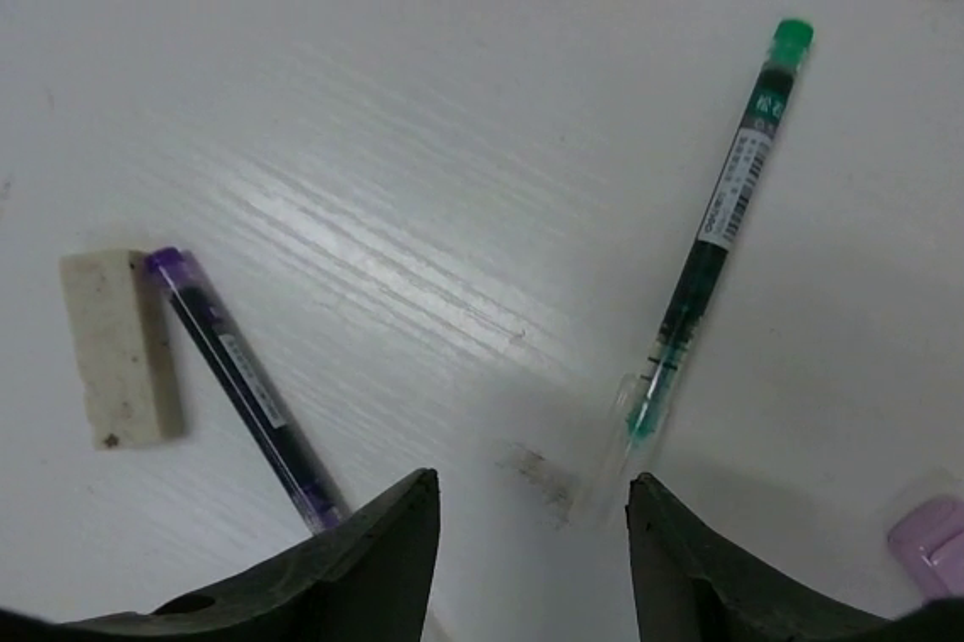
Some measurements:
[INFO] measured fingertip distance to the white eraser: 128 millimetres.
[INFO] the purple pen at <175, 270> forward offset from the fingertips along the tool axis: 64 millimetres.
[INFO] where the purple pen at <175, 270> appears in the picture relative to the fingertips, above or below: Above.
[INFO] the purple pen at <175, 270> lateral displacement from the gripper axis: Left: 101 millimetres.
